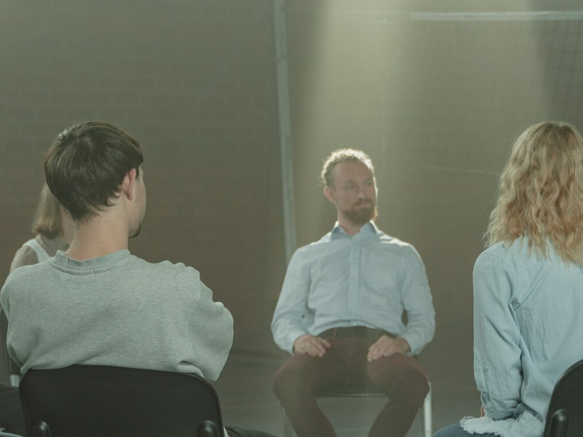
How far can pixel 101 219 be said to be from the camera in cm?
285

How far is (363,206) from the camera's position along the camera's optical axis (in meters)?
4.79

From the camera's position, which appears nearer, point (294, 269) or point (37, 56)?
point (294, 269)

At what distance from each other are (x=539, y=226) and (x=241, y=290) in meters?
6.98

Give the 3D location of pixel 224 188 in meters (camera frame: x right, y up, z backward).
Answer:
(-0.50, 0.22, -9.82)

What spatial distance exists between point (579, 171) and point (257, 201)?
707 cm

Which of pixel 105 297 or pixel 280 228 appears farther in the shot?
pixel 280 228

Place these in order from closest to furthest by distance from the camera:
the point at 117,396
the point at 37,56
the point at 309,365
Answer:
1. the point at 117,396
2. the point at 309,365
3. the point at 37,56

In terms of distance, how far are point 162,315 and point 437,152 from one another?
328 inches

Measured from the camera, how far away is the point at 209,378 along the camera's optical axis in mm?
2888

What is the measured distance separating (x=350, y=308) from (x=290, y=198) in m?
3.14

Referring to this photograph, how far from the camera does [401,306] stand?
4831mm

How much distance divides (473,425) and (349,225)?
1931mm

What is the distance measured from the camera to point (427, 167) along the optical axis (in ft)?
35.4

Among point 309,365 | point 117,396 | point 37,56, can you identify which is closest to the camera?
point 117,396

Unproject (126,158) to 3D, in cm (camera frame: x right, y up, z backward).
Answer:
(-36, 13, -287)

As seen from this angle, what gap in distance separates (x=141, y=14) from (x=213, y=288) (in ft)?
6.80

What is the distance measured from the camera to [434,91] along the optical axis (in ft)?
35.1

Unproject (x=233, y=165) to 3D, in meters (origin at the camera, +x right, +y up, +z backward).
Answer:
(-0.43, 0.40, -9.88)

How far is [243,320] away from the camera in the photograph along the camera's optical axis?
9.89 meters

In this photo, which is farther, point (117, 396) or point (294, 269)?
point (294, 269)

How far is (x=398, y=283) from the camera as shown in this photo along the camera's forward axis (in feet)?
15.7

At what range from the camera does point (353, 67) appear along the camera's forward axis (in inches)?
406
